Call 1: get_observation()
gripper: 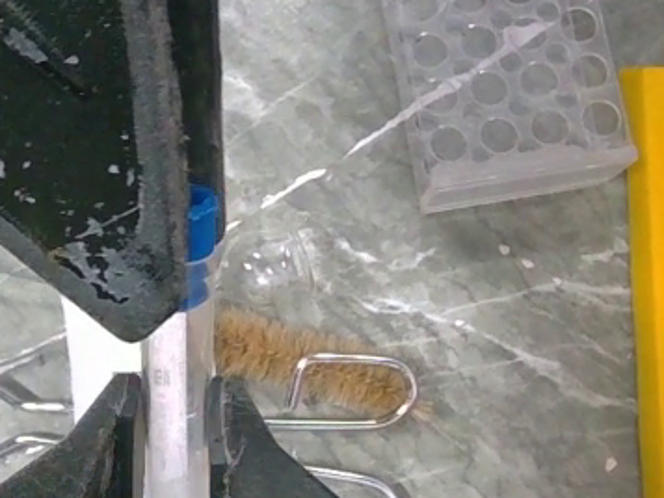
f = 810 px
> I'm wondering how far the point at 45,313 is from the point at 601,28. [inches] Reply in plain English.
Going straight from the point at 601,28 to the point at 45,313 covers 10.3 inches.
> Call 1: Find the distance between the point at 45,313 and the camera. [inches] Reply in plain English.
The point at 45,313 has a depth from the camera of 12.9 inches.
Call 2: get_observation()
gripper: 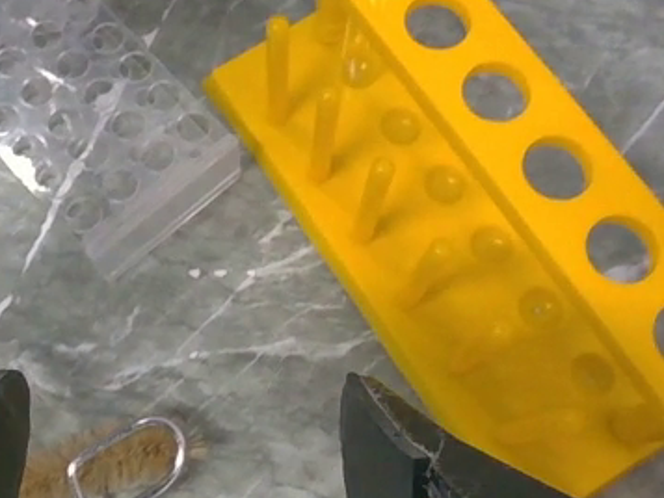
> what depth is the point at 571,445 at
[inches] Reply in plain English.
The distance from the camera to the point at 571,445 is 12.5 inches.
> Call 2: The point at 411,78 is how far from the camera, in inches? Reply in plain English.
The camera sees the point at 411,78 at a depth of 10.9 inches.
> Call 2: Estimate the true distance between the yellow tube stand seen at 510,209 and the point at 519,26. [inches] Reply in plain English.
Going straight from the yellow tube stand seen at 510,209 to the point at 519,26 covers 6.1 inches.
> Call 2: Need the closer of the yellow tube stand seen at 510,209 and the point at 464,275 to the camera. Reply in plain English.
Between the yellow tube stand seen at 510,209 and the point at 464,275, the one that comes first in depth is the yellow tube stand seen at 510,209.
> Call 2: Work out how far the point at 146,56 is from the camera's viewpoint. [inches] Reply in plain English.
In camera coordinates, the point at 146,56 has a depth of 14.5 inches.
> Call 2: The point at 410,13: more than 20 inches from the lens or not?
no
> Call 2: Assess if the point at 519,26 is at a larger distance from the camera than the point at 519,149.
yes
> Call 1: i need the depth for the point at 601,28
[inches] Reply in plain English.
The estimated depth of the point at 601,28 from the camera is 14.2 inches.
